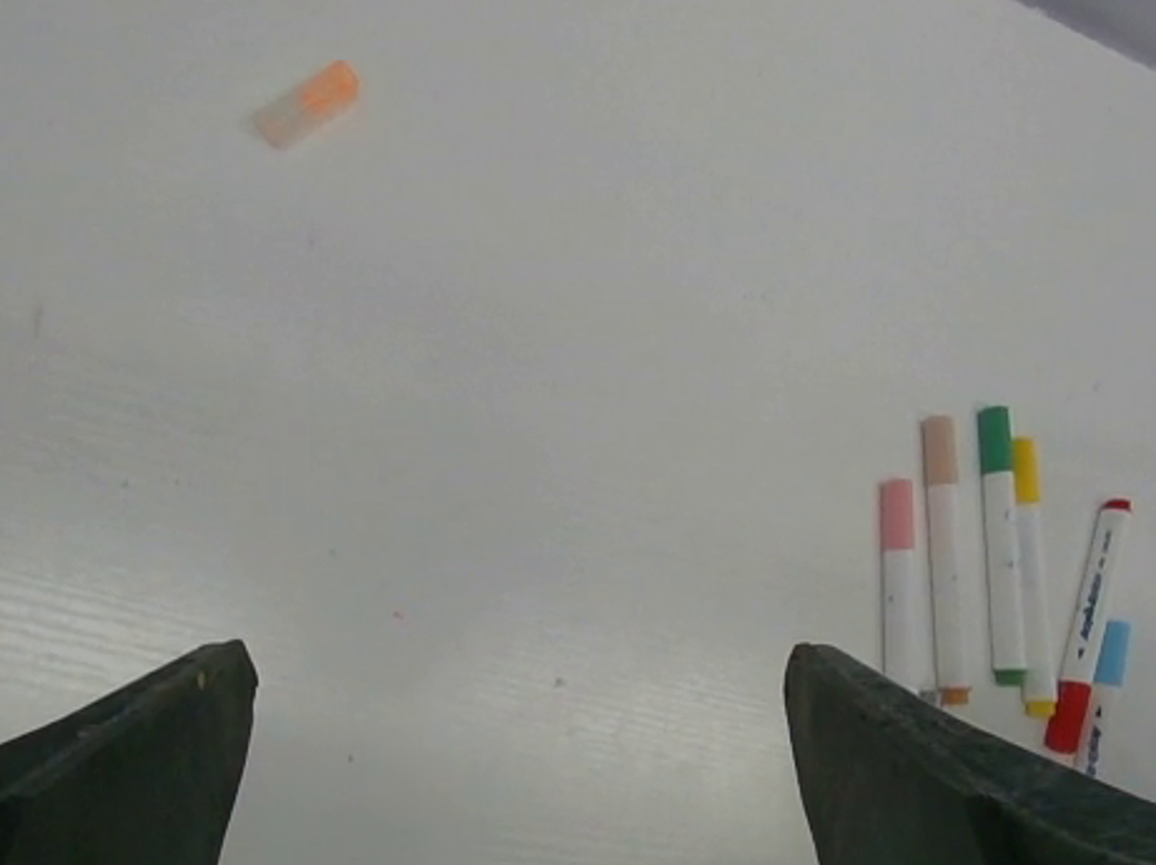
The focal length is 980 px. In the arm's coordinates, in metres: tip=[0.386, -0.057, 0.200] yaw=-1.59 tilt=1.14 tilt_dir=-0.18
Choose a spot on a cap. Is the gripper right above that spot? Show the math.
Cap: at (996, 417)
Where the gripper would land: (347, 723)
Offset right in the picture ~ 0.271 m
Offset up in the picture ~ 0.134 m
Picture right, in the arm's axes = (cos(yaw), sin(yaw)) = (cos(-1.59), sin(-1.59)) = (-0.019, -1.000)
Picture up, in the arm's axes = (-sin(yaw), cos(yaw)) = (1.000, -0.019)
Move = offset right * picture right + offset up * picture up = 0.271 * (-0.019, -1.000) + 0.134 * (1.000, -0.019) = (0.129, -0.274) m
Goal = tip + move = (0.386, -0.057) + (0.129, -0.274) = (0.515, -0.331) m
Length of the move = sqrt(0.129**2 + (-0.274)**2) = 0.303 m
Lined up (within 0.02 m)? 0.303 >= 0.02, so no
